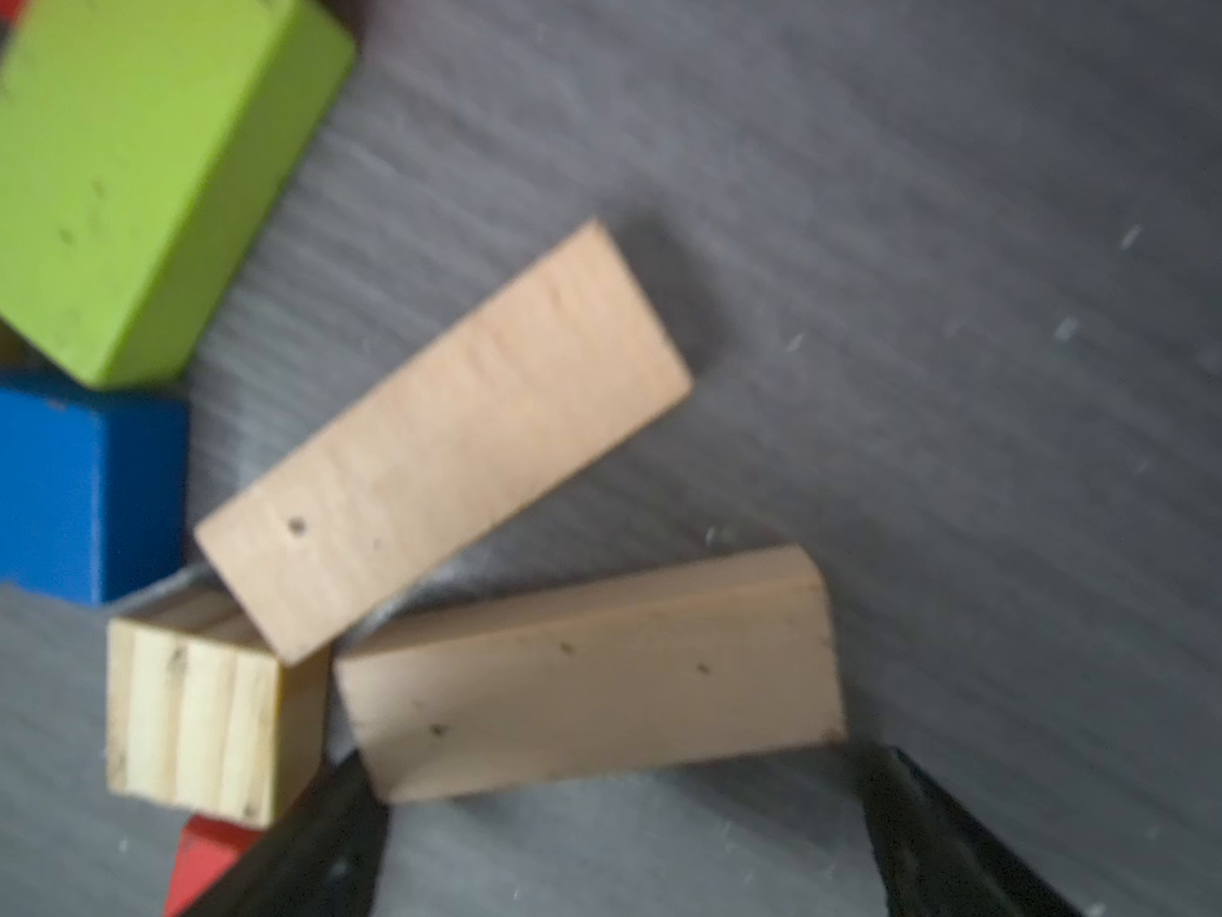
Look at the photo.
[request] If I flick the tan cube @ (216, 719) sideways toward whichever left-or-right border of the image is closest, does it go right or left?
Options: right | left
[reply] left
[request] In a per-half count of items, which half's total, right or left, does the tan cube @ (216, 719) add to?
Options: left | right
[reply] left
